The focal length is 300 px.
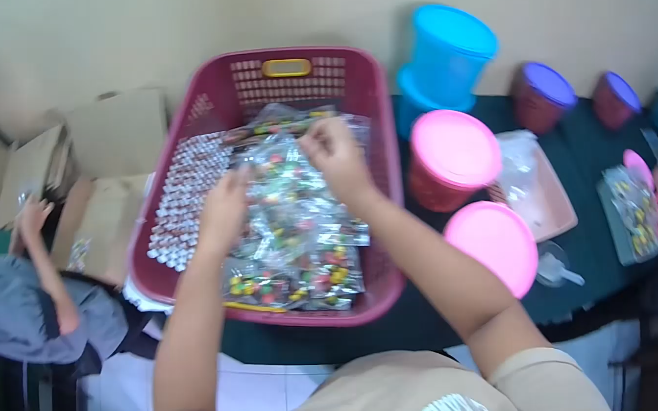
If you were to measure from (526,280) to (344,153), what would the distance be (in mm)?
453

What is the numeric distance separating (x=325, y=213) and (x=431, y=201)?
30.3cm

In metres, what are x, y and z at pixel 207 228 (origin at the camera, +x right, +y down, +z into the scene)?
(-0.151, 0.030, 0.354)

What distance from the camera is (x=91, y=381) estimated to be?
44.10 inches

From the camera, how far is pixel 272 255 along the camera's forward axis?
23.51 inches

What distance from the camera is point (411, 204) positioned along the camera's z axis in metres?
0.79

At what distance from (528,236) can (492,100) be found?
1.835 ft

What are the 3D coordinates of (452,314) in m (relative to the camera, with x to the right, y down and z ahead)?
(0.154, 0.136, 0.335)

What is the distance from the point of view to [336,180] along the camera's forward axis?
354 mm

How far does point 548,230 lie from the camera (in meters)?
0.72

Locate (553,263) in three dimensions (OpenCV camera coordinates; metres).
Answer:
(0.619, 0.168, 0.648)

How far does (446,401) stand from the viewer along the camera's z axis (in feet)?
0.70

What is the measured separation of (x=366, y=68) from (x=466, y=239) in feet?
1.29

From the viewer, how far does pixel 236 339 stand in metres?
0.62

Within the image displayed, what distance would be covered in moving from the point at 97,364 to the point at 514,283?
1.02m

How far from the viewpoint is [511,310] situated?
29.0 centimetres

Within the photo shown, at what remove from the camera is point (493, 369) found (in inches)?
9.97
